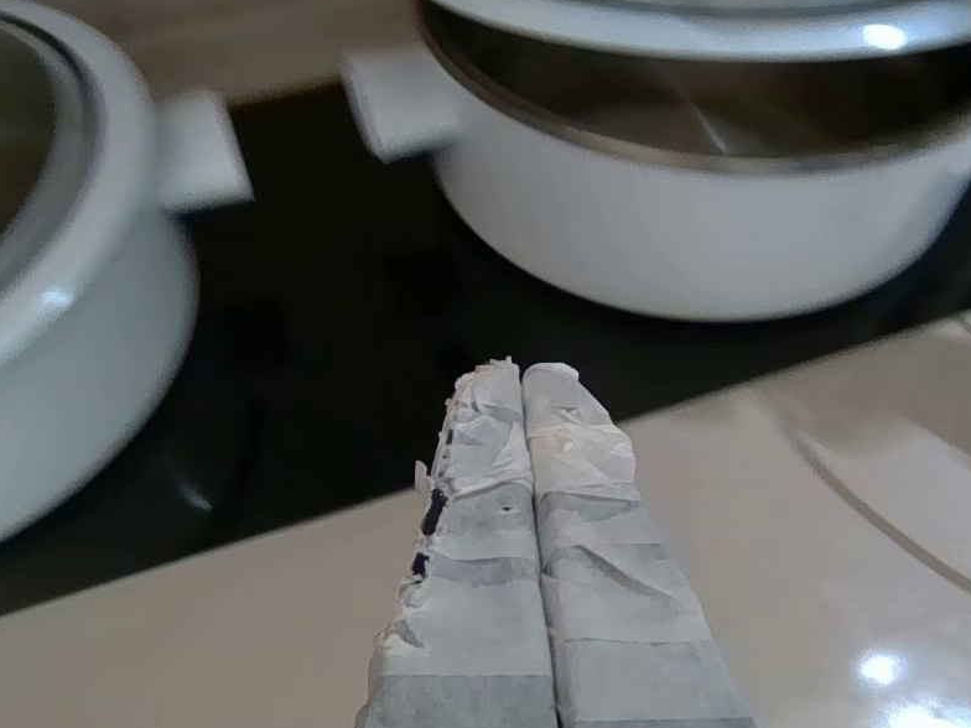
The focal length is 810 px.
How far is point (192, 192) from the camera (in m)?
0.405
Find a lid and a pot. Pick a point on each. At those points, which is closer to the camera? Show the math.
Lid: pixel (669, 35), depth ~ 31.1 cm
Pot: pixel (702, 190), depth ~ 35.8 cm
Compare the depths: 31.1 < 35.8
Answer: lid
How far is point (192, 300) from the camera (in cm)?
47.8
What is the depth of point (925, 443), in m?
0.404
